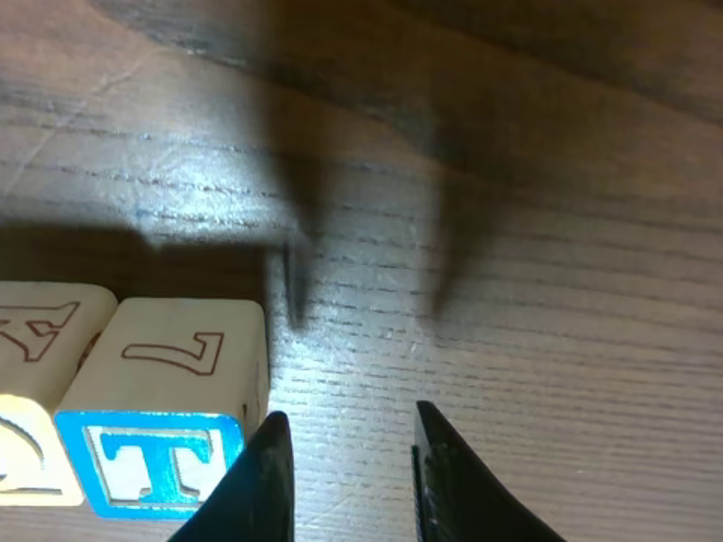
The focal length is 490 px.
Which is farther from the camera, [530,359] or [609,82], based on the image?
[530,359]

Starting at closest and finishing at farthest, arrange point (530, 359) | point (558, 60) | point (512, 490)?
point (558, 60) → point (530, 359) → point (512, 490)

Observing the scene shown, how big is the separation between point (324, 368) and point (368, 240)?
0.114 ft

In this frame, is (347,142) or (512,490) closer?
(347,142)

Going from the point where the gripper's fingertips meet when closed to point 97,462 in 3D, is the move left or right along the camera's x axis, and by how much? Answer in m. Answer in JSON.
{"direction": "left", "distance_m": 0.040}

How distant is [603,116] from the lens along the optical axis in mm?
84

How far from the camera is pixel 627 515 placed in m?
0.149

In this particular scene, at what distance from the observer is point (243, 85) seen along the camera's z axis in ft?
0.256

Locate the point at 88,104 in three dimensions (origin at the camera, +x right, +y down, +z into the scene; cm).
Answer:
(-4.5, -2.8, 7.8)

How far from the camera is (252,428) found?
3.47 inches

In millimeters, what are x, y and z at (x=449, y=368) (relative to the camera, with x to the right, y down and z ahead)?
(20, 22, 114)

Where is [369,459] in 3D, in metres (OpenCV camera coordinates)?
(0.002, 0.050, 0.131)

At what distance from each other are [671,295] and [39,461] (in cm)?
12.5

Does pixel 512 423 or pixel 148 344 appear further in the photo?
pixel 512 423

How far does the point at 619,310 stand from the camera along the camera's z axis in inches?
4.20

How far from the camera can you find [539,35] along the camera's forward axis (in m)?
0.076

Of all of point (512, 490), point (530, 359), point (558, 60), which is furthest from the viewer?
point (512, 490)

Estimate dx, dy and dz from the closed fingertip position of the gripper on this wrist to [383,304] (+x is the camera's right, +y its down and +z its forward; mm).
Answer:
(9, -27, 8)

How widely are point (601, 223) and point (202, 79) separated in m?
0.077

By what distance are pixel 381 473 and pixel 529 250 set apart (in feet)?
0.246

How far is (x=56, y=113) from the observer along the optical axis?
0.259ft

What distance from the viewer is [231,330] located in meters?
0.094

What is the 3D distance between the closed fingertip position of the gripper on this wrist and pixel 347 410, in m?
0.025

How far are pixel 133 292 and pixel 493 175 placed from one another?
0.075 meters

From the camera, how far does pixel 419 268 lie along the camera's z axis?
0.324 feet

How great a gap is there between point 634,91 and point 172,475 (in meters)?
0.101

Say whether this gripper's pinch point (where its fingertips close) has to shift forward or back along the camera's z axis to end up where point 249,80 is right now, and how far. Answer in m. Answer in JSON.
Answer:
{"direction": "back", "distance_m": 0.017}
